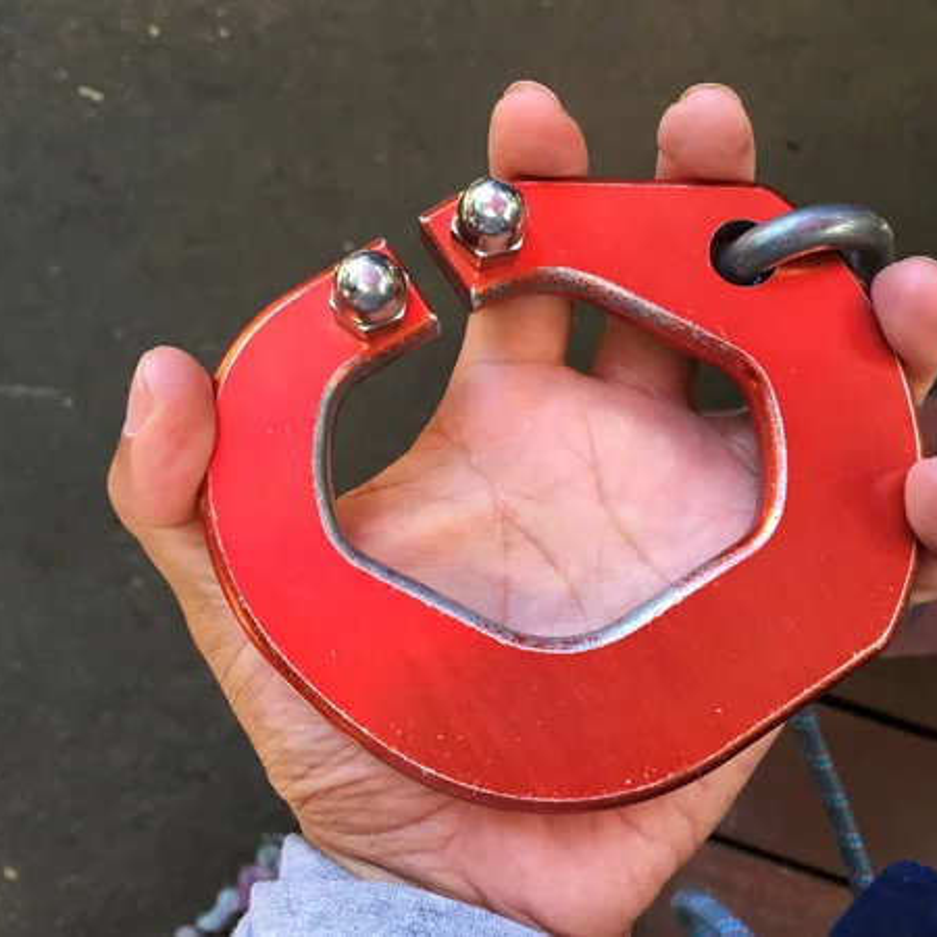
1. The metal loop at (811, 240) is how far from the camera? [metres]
Approx. 0.326 m.
